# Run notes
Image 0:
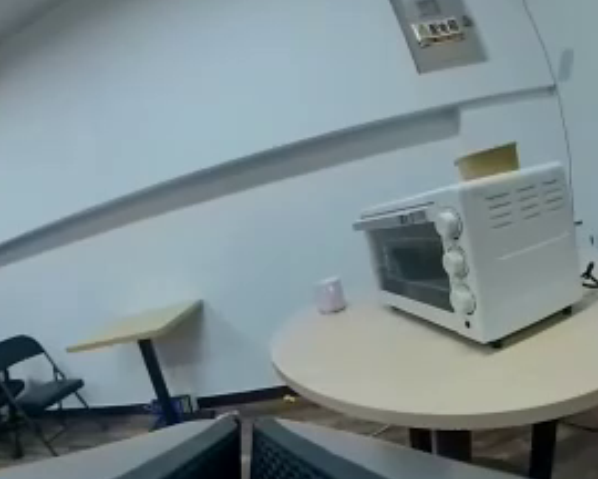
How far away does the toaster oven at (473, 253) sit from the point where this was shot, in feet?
approx. 1.6 ft
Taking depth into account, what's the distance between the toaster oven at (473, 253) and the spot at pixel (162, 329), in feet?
approx. 4.4 ft
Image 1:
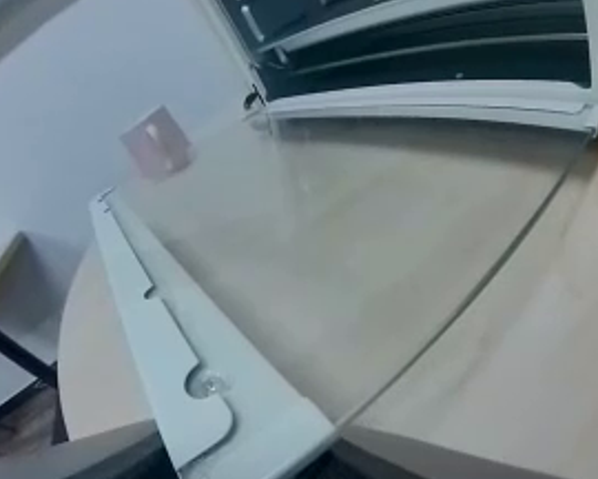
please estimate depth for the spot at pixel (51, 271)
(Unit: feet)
approx. 4.0 ft
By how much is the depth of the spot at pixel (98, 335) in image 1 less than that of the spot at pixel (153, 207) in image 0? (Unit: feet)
5.6 ft
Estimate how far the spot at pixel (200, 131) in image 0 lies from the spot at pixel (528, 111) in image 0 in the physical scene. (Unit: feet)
approx. 6.2 ft
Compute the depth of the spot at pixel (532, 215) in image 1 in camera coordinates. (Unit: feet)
approx. 0.5 ft
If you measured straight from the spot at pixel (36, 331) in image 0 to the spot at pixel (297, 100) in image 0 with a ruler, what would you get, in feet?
approx. 8.0 ft
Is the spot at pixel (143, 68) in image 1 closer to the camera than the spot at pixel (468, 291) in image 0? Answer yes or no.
no
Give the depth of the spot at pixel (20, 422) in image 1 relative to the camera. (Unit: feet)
approx. 4.1 ft
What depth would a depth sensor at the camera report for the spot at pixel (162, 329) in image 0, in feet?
approx. 4.6 ft
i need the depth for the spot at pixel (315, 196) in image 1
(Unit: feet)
approx. 0.7 ft
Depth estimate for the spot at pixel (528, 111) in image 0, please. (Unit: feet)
approx. 5.7 ft
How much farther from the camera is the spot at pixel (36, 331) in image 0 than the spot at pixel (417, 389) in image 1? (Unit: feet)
6.1 ft
